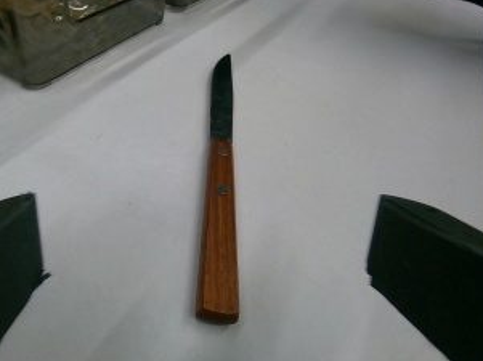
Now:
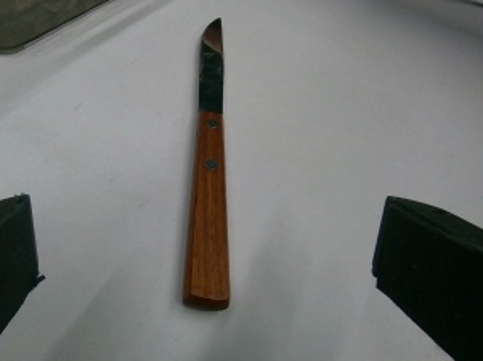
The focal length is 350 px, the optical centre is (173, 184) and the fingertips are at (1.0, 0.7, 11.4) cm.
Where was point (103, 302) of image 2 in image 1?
[124, 315]
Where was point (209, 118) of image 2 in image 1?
[220, 147]
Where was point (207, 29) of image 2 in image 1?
[218, 64]
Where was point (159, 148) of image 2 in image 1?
[173, 174]
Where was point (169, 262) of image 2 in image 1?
[183, 279]
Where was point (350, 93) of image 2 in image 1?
[353, 122]
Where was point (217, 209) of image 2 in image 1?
[227, 230]
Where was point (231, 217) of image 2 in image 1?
[241, 238]
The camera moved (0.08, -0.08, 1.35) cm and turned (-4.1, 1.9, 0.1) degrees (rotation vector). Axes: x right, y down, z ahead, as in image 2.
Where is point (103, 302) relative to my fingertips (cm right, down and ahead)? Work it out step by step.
Same point in image 1: (124, 315)
Lens distortion: small
Without the rotation = (124, 315) rotated by (4.1, -1.9, -0.1) degrees = (114, 288)
Shift in y = 288 - 302 = -14 px
Pixels from centre = 288 - 184 = 104 px
Depth = (focal length * move down - pixels from centre * move ahead) / shift = (350 * (-0.08) - 104 * 1.35) / (-14) = (-28 - 140.4) / (-14) = -168.4 / (-14) = 12.0 cm
Right of the camera = (x - centre x) * depth / focal length = (103 - 173) * 12.0 / 350 = -2.4 cm
Down from the camera = (y - centre y) * depth / focal length = (302 - 184) * 12.0 / 350 = 4.0 cm
Offset = (right, down, depth) - fingertips = (-2.4, 4.0, 12.0) - (1.0, 0.7, 11.4) = (-3.4, 3.3, 0.6) cm
Between the fingers? no
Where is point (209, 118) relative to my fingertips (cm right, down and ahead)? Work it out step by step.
Same point in image 1: (220, 147)
Lens distortion: small
Without the rotation = (220, 147) rotated by (4.1, -1.9, -0.1) degrees = (209, 122)
Shift in y = 122 - 118 = 4 px, too small to triangulate
Depth by eye: about 17.4 cm
Right of the camera = (x - centre x) * depth / focal length = (209 - 173) * 17.4 / 350 = 1.8 cm
Down from the camera = (y - centre y) * depth / focal length = (118 - 184) * 17.4 / 350 = -3.3 cm
Offset = (right, down, depth) - fingertips = (1.8, -3.3, 17.4) - (1.0, 0.7, 11.4) = (0.8, -4.0, 6.0) cm
Between the fingers? no
